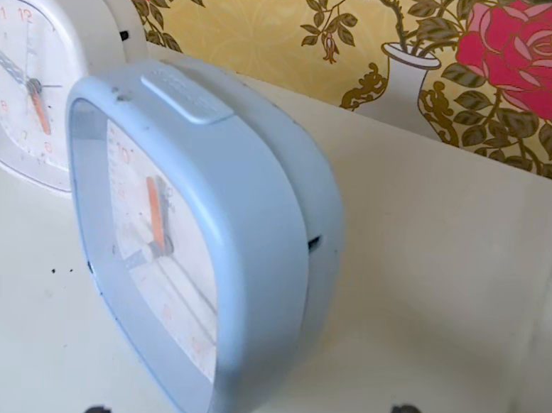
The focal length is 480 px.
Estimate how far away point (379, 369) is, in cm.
16.6
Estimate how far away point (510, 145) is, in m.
0.53
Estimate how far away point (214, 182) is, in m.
0.11
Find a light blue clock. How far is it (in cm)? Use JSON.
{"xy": [209, 210], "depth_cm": 11.2}
